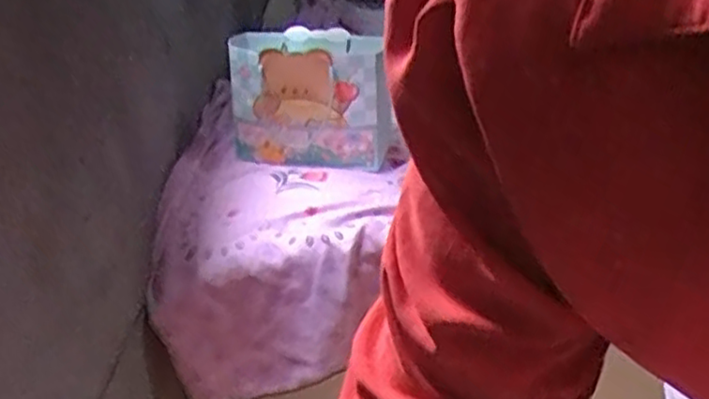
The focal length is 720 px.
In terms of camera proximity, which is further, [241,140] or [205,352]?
[241,140]

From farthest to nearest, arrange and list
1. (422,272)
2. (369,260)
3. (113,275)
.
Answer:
(369,260), (113,275), (422,272)

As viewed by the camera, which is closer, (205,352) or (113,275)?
(113,275)

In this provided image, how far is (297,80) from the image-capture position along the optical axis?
1.04 metres

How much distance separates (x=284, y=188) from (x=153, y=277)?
0.720 ft

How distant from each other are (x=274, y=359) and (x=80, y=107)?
0.44 m

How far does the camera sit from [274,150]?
3.575 feet

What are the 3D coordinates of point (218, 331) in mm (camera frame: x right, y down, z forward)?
(-184, 179, 984)

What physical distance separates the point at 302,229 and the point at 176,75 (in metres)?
0.42

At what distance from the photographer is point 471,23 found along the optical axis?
227mm

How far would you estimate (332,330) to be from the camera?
1.01m

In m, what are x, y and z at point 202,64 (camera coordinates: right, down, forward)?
(-0.287, -0.255, 1.362)

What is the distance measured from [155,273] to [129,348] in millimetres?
110

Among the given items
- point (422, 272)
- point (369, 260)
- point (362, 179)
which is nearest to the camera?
point (422, 272)

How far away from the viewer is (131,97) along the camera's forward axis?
993mm

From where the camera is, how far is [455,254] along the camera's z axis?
0.28m

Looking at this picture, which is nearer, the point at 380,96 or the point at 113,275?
the point at 113,275

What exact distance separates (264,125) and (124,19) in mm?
243

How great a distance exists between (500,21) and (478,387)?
0.524 ft

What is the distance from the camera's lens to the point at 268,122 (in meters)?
1.07

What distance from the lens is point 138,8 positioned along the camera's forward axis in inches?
42.48

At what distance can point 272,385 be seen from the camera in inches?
40.44

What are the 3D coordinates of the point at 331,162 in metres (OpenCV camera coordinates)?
(-0.035, -0.057, 1.108)
